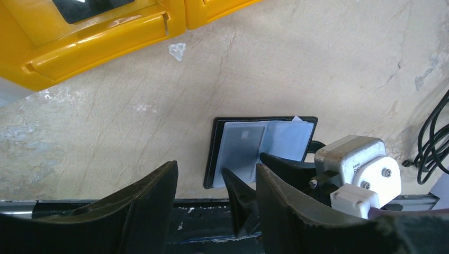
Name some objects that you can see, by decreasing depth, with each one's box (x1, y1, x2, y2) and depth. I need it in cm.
- black cable: [402, 90, 449, 185]; 47.4 cm
- yellow plastic bin: [0, 0, 186, 101]; 15.9 cm

